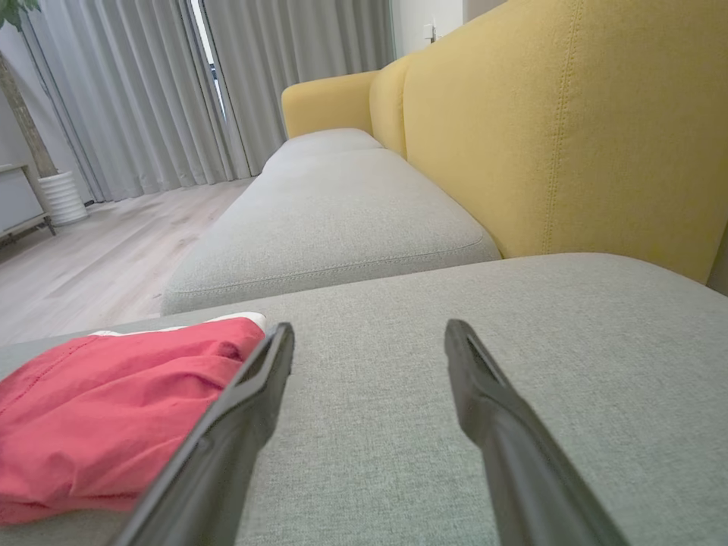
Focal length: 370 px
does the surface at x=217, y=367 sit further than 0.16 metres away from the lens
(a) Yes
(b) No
a
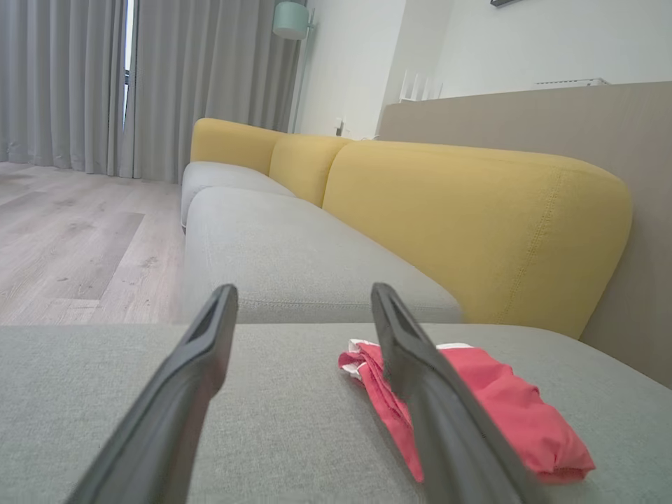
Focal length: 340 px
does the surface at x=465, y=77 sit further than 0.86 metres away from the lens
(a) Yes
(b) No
a
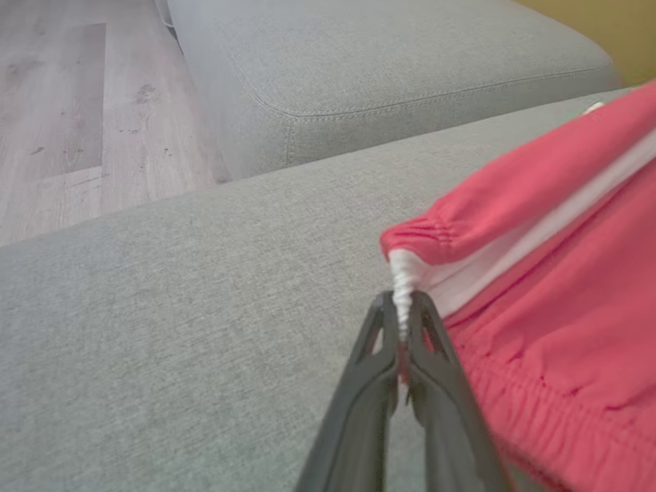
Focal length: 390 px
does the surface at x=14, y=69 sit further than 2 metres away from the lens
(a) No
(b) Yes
a
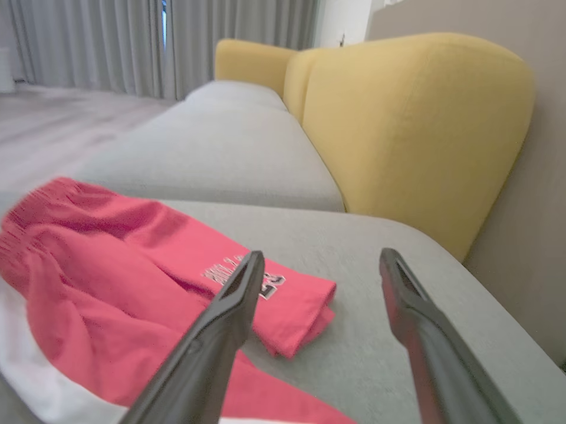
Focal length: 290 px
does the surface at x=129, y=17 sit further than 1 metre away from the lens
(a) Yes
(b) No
a
